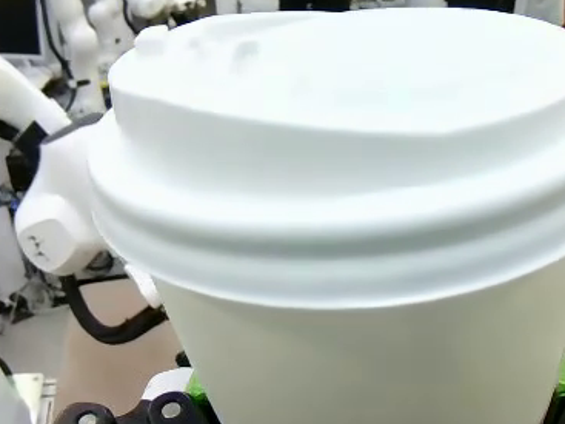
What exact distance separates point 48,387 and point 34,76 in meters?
2.192

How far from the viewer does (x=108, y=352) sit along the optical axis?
81.9cm

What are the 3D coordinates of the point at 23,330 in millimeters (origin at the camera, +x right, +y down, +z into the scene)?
(-1173, 539, 2314)

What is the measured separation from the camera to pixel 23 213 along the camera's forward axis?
0.531 m

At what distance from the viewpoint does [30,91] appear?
60.8 cm

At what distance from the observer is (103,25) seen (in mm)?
2651

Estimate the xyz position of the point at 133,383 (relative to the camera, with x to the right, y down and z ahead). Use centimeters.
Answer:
(-21.7, 24.3, 76.1)

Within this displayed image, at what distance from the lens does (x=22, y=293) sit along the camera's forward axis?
2418 millimetres

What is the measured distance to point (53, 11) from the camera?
192.7 cm

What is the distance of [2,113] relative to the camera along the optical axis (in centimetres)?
59.3

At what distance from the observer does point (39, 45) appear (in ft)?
8.948

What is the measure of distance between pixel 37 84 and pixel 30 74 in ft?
0.615

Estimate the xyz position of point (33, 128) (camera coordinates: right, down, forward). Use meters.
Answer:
(-0.294, -0.091, 0.609)

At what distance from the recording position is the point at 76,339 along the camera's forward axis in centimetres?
84.3
